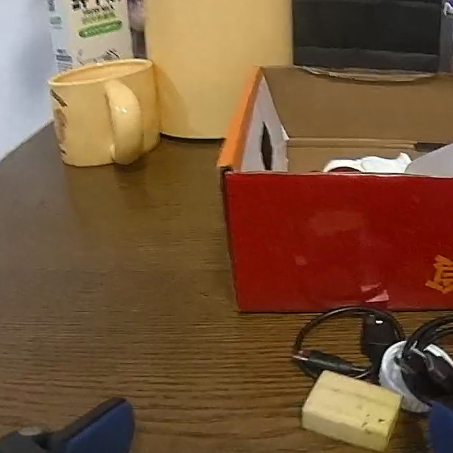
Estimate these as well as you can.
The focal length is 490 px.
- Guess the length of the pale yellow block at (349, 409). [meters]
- 0.032 m.
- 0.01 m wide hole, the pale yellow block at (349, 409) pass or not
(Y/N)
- N.
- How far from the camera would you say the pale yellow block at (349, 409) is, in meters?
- 0.164 m.
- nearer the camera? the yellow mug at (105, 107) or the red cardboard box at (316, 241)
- The red cardboard box.
